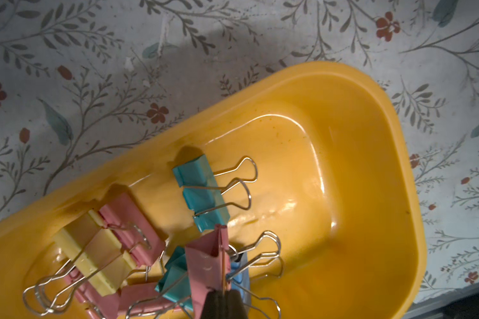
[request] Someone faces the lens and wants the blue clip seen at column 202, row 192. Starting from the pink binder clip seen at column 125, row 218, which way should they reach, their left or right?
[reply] Left
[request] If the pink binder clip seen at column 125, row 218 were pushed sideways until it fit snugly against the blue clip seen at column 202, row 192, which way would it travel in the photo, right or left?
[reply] Right
